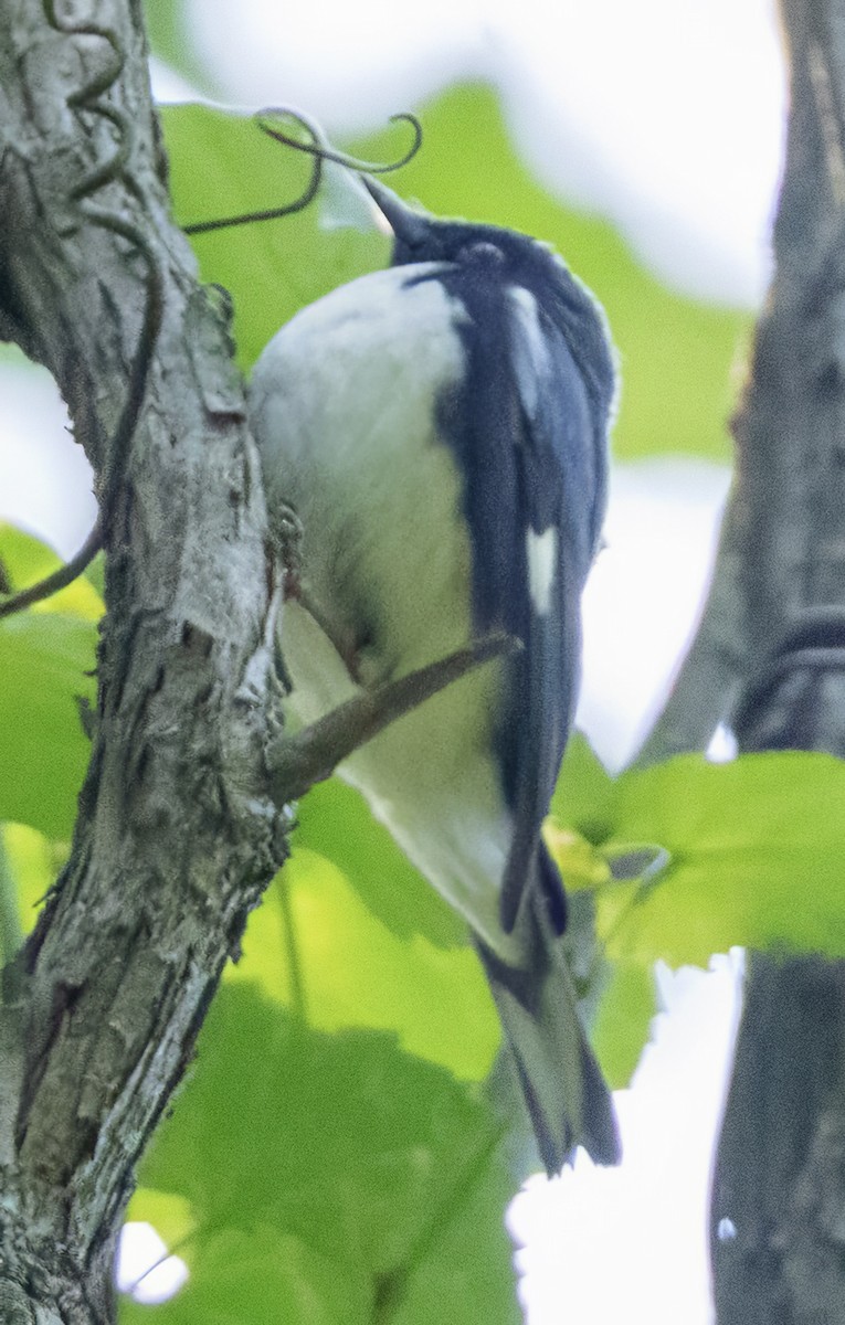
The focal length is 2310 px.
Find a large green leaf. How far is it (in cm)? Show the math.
Pixel: (473, 191)
Endpoints: (167, 144), (731, 358)
Apparent span = sqrt((731 - 167)**2 + (358 - 144)**2) = 603 px
Actual span ~ 7.3 cm
Depth = focal length * actual span / apparent span = 2310 * 7.3 / 603 = 28.0 cm
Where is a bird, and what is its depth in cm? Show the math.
Pixel: (447, 565)
Endpoints: (392, 192), (551, 1170)
Apparent span = sqrt((551 - 392)**2 + (1170 - 192)**2) = 991 px
Actual span ~ 11.2 cm
Depth = focal length * actual span / apparent span = 2310 * 11.2 / 991 = 26.1 cm
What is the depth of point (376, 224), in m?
0.278
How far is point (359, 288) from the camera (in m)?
0.259
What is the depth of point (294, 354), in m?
0.246
